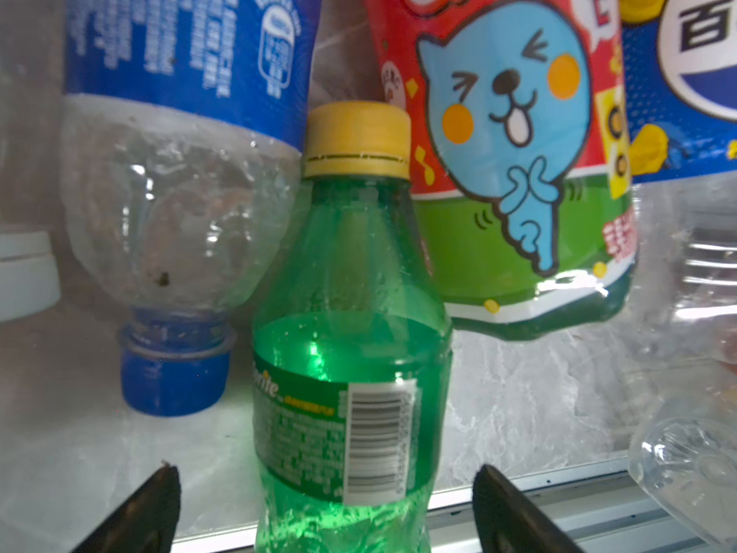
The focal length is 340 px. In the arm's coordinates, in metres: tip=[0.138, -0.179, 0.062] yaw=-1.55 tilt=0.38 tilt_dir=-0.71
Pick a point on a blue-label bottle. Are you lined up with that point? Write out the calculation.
Blue-label bottle: pixel (178, 149)
Where the gripper would land: (325, 489)
Gap right in the image ≈ -0.030 m
Gap up in the image ≈ 0.082 m
Image right, in the arm's axes = (cos(yaw), sin(yaw)) = (cos(-1.55), sin(-1.55)) = (0.021, -1.000)
Image up, in the arm's axes = (-sin(yaw), cos(yaw)) = (1.000, 0.021)
Move = gap right · image right + gap up · image up = -0.030 · (0.021, -1.000) + 0.082 · (1.000, 0.021) = (0.081, 0.032) m
New position = tip + move = (0.138, -0.179) + (0.081, 0.032) = (0.219, -0.147) m
Distance to move = √(0.081² + 0.032²) = 0.087 m
Lined up (within 0.02 m)? 0.087 ≥ 0.02, so no
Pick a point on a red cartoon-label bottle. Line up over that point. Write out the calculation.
Red cartoon-label bottle: pixel (513, 149)
Where the gripper would land: (325, 489)
Gap right in the image ≈ 0.048 m
Gap up in the image ≈ 0.084 m
Image right, in the arm's axes = (cos(yaw), sin(yaw)) = (cos(-1.55), sin(-1.55)) = (0.021, -1.000)
Image up, in the arm's axes = (-sin(yaw), cos(yaw)) = (1.000, 0.021)
Move = gap right · image right + gap up · image up = 0.048 · (0.021, -1.000) + 0.084 · (1.000, 0.021) = (0.085, -0.046) m
New position = tip + move = (0.138, -0.179) + (0.085, -0.046) = (0.223, -0.225) m
Distance to move = √(0.085² + (-0.046)²) = 0.097 m
Lined up to begin with (within 0.02 m)? 0.097 ≥ 0.02, so no
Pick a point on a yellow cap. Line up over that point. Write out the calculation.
Yellow cap: pixel (358, 140)
Where the gripper would land: (325, 489)
Gap right in the image ≈ 0.012 m
Gap up in the image ≈ 0.087 m
Image right, in the arm's axes = (cos(yaw), sin(yaw)) = (cos(-1.55), sin(-1.55)) = (0.021, -1.000)
Image up, in the arm's axes = (-sin(yaw), cos(yaw)) = (1.000, 0.021)
Move = gap right · image right + gap up · image up = 0.012 · (0.021, -1.000) + 0.087 · (1.000, 0.021) = (0.087, -0.010) m
New position = tip + move = (0.138, -0.179) + (0.087, -0.010) = (0.225, -0.189) m
Distance to move = √(0.087² + (-0.010)²) = 0.088 m
Lined up to begin with (within 0.02 m)? 0.088 ≥ 0.02, so no
